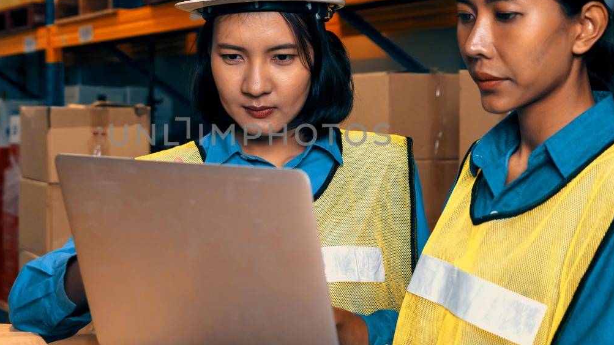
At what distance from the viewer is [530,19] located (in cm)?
129

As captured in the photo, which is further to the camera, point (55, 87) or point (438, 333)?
point (55, 87)

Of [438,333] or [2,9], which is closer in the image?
[438,333]

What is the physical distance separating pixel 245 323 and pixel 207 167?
19 cm

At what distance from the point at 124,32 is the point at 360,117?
1881 mm

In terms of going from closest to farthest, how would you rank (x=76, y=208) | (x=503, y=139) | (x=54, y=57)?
1. (x=76, y=208)
2. (x=503, y=139)
3. (x=54, y=57)

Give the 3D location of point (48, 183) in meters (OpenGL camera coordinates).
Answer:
(-1.31, -0.06, -4.29)

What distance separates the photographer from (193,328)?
1097 mm

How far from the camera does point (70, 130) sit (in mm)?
4182

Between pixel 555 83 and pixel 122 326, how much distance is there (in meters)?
0.73

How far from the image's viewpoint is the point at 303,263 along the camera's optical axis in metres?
0.96

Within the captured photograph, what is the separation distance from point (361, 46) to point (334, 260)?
3.18m

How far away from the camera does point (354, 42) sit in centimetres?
473

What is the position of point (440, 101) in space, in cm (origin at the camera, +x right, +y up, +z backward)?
(46, 25, -302)

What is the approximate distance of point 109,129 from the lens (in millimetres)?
4230

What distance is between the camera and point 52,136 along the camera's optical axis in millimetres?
4155

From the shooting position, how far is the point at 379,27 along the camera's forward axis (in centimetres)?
448

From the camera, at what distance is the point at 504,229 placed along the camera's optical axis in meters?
1.30

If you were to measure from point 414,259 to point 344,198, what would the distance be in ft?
0.60

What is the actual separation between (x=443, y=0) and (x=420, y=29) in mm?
329

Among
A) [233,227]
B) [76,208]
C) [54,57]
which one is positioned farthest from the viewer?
[54,57]

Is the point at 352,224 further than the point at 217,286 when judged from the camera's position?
Yes

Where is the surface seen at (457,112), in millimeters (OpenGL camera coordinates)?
(534, 215, -3098)
